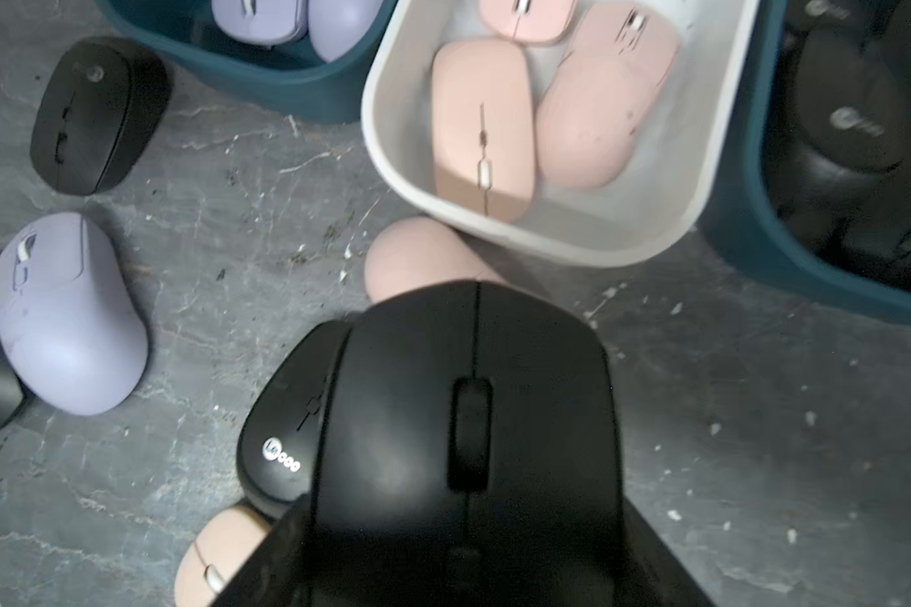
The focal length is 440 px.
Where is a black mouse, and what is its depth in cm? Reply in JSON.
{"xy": [108, 90], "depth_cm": 24.9}
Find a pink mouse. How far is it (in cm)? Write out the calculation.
Location: (616, 65)
Edge pixels: (559, 185), (643, 5)
Span in the image = sqrt((643 - 559)^2 + (185 - 5)^2) = 199 px
Physical span ≈ 10.8 cm
Depth = focal length * physical span / span in the image = 440 * 10.8 / 199 = 23.9 cm
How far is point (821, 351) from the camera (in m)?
0.238
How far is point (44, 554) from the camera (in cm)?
23.7
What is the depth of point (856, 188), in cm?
19.6
